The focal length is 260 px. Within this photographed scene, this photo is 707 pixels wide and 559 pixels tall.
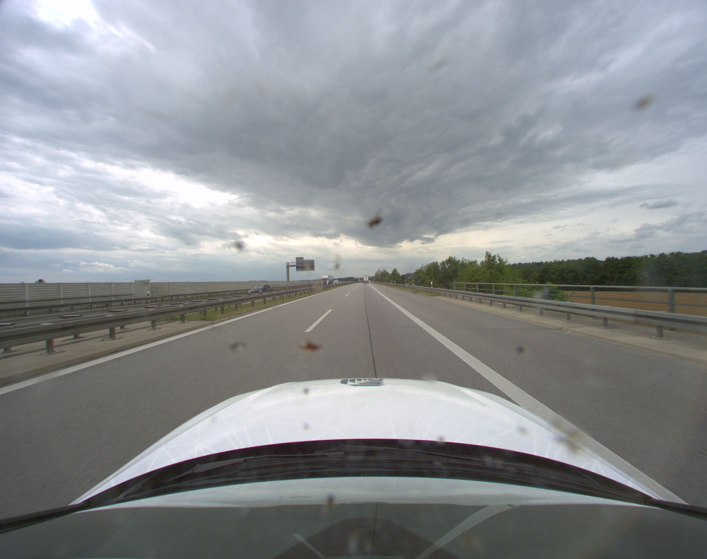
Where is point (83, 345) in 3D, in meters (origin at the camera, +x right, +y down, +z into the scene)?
(-6.27, 1.51, 6.04)

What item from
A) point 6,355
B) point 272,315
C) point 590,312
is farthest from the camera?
point 272,315

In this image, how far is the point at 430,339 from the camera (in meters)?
6.70

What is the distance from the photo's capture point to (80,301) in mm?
21206

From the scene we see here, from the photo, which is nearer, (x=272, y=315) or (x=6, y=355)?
(x=6, y=355)

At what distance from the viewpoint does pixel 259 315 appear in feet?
38.1

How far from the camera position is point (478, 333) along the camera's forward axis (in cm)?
737

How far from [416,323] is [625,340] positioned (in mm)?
5194

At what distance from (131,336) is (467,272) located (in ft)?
83.5

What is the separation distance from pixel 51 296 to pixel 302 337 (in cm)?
2409

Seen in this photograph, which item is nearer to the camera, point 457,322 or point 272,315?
point 457,322

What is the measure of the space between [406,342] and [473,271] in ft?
72.2

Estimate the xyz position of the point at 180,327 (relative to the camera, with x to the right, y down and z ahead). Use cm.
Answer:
(-556, 154, 825)

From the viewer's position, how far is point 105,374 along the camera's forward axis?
14.4ft

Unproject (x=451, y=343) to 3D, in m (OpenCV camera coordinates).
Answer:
(2.18, 1.51, 6.17)

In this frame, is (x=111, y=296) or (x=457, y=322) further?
(x=111, y=296)

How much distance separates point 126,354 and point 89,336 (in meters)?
2.80

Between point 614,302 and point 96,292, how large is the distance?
109ft

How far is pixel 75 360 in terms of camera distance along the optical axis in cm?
506

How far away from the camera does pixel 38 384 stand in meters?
3.97

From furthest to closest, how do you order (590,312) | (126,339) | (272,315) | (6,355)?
1. (272,315)
2. (590,312)
3. (126,339)
4. (6,355)

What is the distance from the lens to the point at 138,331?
7.78 meters

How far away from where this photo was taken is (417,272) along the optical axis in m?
44.1
